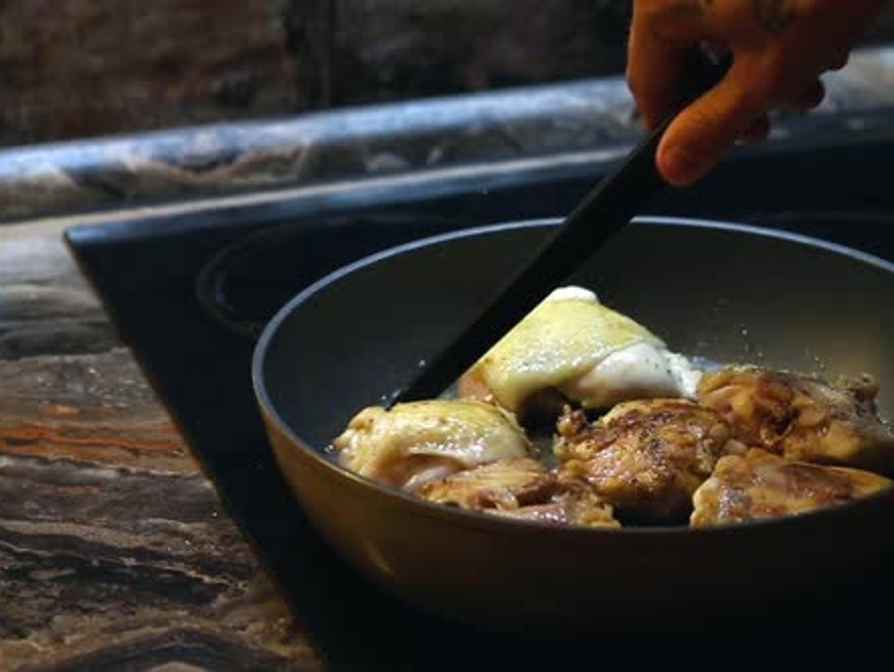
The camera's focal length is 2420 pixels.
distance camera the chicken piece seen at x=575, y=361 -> 100.8 centimeters
